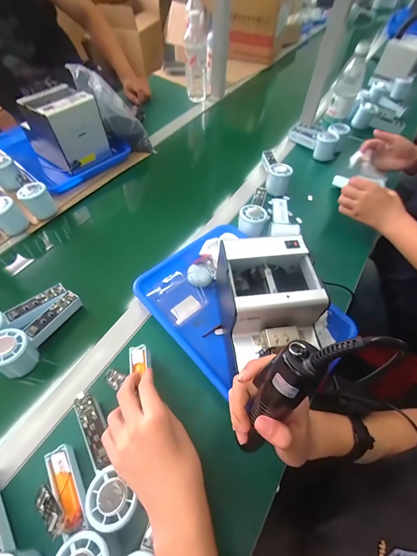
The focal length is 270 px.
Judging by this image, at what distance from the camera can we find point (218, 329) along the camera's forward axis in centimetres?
46.4

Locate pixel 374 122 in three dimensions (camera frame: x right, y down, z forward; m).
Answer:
(0.564, -0.531, 0.903)

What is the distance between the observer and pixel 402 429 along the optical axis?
0.360 metres

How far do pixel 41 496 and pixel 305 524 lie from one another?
0.339 metres

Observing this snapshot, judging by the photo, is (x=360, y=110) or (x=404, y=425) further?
(x=360, y=110)

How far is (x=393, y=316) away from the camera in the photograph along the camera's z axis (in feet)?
1.959

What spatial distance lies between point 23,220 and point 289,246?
55.3 centimetres

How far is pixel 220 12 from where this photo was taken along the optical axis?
77.5 cm

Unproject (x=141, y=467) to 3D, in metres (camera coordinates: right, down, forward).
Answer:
(-0.069, 0.197, 0.275)

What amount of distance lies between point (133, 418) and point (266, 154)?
0.690 metres

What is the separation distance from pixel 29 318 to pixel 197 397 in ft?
0.985

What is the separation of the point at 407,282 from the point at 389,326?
4.31 inches

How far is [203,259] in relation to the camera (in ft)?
1.720

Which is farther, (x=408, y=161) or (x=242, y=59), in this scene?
(x=242, y=59)

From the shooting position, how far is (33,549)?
0.305 m

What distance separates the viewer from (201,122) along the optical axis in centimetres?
99.1

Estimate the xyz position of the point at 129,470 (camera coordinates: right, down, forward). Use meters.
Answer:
(-0.084, 0.204, 0.280)

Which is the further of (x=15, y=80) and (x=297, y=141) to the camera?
(x=15, y=80)

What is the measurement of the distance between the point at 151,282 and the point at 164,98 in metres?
1.045

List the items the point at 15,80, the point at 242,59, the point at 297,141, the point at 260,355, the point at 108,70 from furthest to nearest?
the point at 242,59, the point at 108,70, the point at 15,80, the point at 297,141, the point at 260,355

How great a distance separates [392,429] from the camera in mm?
363

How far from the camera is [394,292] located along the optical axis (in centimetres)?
58.7

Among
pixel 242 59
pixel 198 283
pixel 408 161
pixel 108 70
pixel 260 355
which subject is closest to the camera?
pixel 260 355
